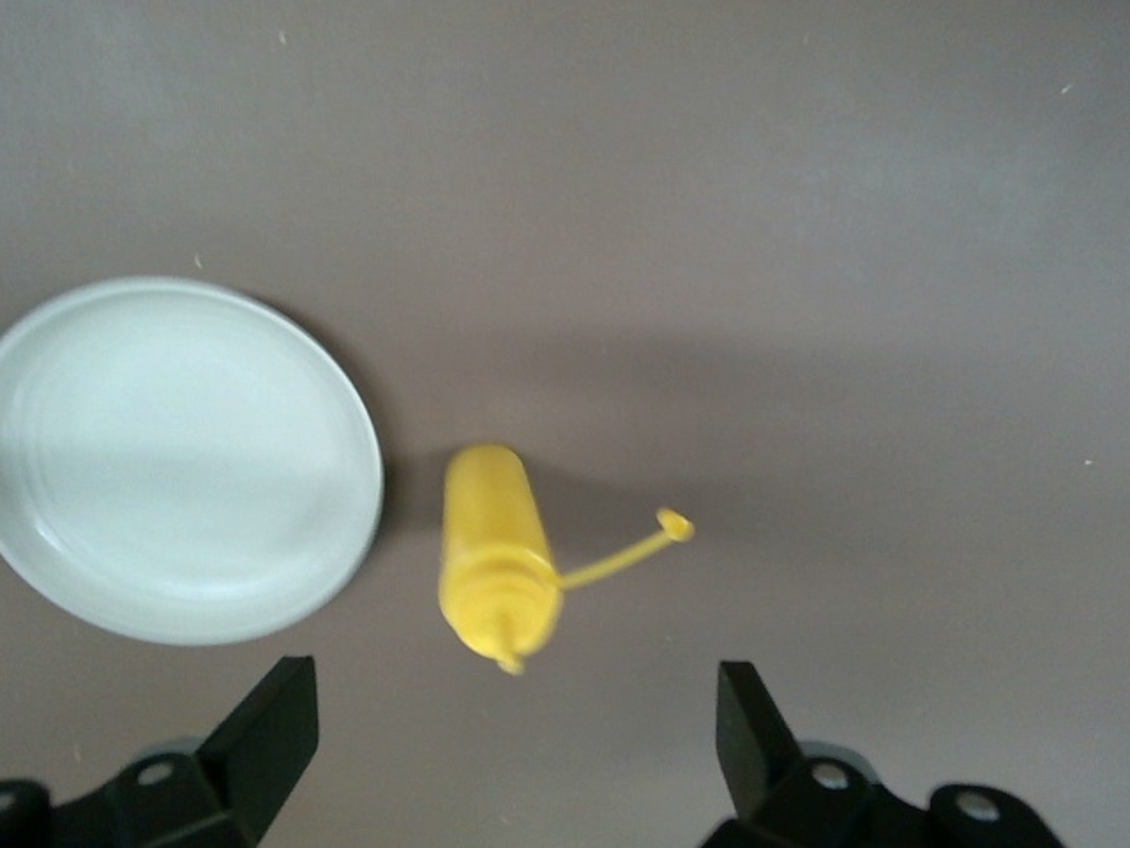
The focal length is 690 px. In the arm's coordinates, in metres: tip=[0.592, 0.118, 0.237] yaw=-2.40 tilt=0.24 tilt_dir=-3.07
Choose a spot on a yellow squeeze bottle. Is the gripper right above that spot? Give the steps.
Yellow squeeze bottle: at (500, 582)
Going straight down, the gripper lands at: (467, 424)
Gap right in the picture ≈ 0.003 m
Gap up in the picture ≈ -0.029 m
Picture right, in the arm's axes = (cos(yaw), sin(yaw)) = (cos(-2.40), sin(-2.40)) = (-0.737, -0.675)
Picture up, in the arm's axes = (-sin(yaw), cos(yaw)) = (0.675, -0.737)
Move = gap right × picture right + gap up × picture up = 0.003 × (-0.737, -0.675) + (-0.029) × (0.675, -0.737) = (-0.022, 0.019) m
New position = tip + move = (0.592, 0.118) + (-0.022, 0.019) = (0.570, 0.137) m
Distance to move = √((-0.022)² + 0.019²) = 0.029 m
Lined up (within 0.02 m)? 0.029 ≥ 0.02, so no
